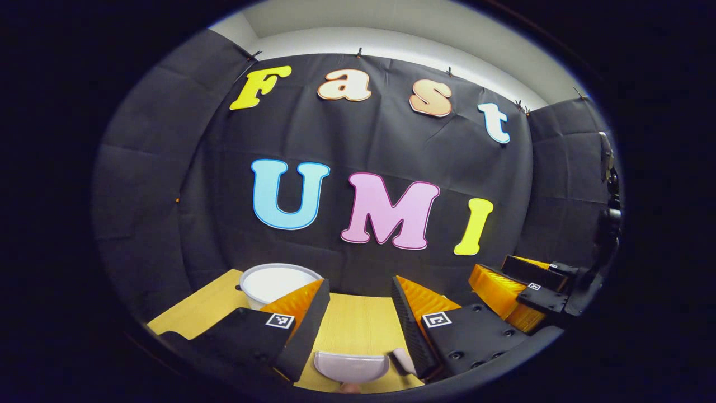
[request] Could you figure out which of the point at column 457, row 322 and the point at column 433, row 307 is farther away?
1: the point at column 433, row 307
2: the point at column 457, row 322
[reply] 1
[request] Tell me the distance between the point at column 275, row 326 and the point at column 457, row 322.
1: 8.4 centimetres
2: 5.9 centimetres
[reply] 1
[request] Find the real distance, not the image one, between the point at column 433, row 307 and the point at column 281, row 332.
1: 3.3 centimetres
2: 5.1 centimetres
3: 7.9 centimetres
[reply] 3
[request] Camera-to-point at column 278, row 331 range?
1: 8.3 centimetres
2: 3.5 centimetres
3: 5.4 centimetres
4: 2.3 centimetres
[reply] 3
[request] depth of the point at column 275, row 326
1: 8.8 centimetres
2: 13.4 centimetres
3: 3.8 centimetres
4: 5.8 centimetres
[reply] 4
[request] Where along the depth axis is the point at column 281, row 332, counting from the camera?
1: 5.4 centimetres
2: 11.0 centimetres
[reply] 1
